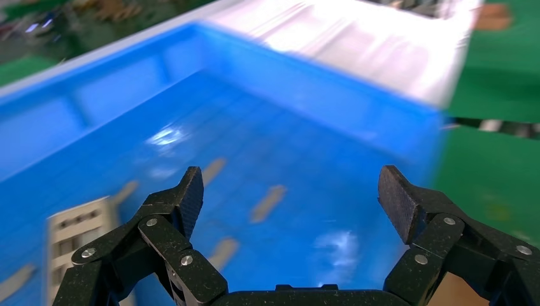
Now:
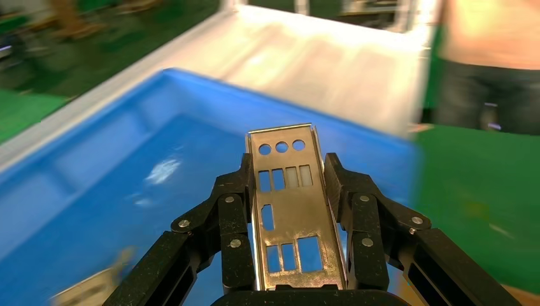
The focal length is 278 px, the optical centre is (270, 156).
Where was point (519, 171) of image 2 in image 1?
out of view
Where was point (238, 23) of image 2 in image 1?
[271, 0]
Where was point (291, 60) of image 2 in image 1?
[321, 35]
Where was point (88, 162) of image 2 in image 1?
[105, 99]
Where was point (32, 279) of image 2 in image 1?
[37, 198]
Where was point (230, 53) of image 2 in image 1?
[260, 24]
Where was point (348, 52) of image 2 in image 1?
[381, 33]
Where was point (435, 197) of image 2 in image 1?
[459, 197]
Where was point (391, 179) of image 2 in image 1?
[417, 145]
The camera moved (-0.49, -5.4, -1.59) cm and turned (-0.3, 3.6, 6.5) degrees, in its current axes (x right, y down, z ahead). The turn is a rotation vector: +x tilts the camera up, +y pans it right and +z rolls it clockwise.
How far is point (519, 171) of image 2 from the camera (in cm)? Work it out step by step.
Same point in image 1: out of view, so can't triangulate
Estimated depth ≈ 64.5 cm
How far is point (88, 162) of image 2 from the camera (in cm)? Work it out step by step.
Same point in image 1: (105, 99)
Lens distortion: small
Without the rotation = (105, 99) rotated by (0.3, -3.6, -6.5) degrees = (74, 116)
Disparity in y = 116 − 162 = -46 px
Pixels from centre = 116 − 156 = -40 px
Depth = (focal length × move down − pixels from centre × move ahead) / disparity = (278 × (-5.4) − (-40) × (-1.59)) / (-46) = (-1501.2 − 63.6) / (-46) = -1564.8 / (-46) = 34.0 cm
